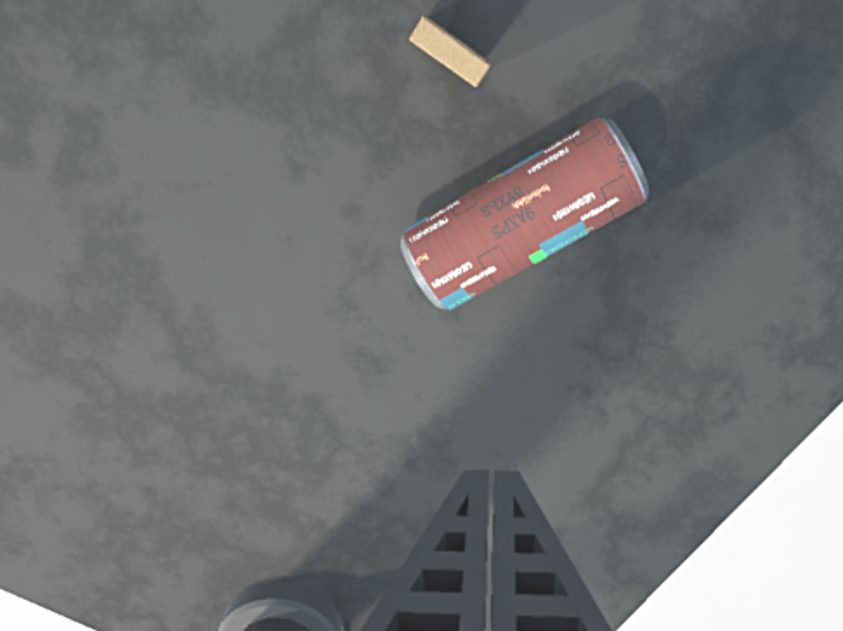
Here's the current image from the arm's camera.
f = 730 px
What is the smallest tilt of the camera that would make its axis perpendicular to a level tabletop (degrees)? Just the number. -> 22
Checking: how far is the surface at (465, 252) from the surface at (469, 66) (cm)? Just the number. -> 9.7
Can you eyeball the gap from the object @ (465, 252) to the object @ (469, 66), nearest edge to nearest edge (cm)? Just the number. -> 5.1
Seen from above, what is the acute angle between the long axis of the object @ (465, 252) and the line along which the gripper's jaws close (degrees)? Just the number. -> 31
